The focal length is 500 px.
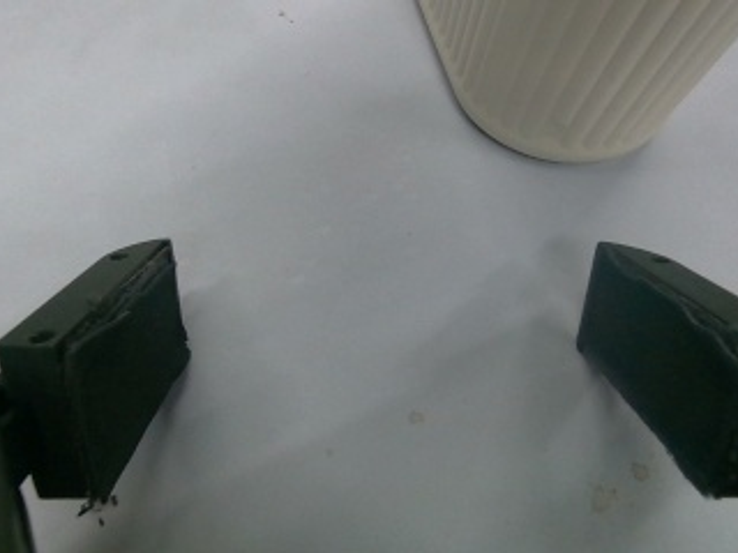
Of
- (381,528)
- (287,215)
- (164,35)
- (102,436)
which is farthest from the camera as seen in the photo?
(164,35)

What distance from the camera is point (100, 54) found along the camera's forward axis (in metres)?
0.131

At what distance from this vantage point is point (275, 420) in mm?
96

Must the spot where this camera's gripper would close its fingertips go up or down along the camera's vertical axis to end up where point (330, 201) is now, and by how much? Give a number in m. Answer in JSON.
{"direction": "up", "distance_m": 0.019}

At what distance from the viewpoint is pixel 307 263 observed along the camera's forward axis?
109 millimetres

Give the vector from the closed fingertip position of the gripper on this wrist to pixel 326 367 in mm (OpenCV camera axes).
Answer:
(-14, 16, -11)

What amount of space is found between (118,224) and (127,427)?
5.6cm

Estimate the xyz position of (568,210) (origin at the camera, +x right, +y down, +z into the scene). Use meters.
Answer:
(0.046, -0.015, 0.118)

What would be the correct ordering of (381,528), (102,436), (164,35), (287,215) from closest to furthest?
(102,436) → (381,528) → (287,215) → (164,35)

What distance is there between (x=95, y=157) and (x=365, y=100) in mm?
68

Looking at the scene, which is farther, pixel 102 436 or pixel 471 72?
pixel 471 72

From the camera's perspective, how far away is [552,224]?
0.116 metres

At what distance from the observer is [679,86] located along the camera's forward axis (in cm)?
10.6

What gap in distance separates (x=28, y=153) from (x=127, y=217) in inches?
1.29

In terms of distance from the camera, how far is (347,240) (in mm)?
112

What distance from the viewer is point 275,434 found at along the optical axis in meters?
0.095

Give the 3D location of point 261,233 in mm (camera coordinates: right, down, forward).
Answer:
(-24, -10, 112)

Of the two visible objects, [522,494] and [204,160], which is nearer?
[522,494]

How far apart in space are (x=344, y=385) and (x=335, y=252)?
3.0 cm

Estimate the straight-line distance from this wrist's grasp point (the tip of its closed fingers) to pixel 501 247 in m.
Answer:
0.025

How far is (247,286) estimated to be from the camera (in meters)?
0.106

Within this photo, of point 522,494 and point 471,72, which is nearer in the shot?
point 522,494

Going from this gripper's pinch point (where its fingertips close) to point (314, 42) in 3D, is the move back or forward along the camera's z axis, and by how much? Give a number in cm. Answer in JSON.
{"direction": "forward", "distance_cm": 2.4}

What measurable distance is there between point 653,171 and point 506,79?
0.045 meters

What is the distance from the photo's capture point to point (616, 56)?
97mm

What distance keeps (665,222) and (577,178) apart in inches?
0.86

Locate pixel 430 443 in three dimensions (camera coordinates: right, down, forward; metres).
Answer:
(0.012, 0.032, 0.096)
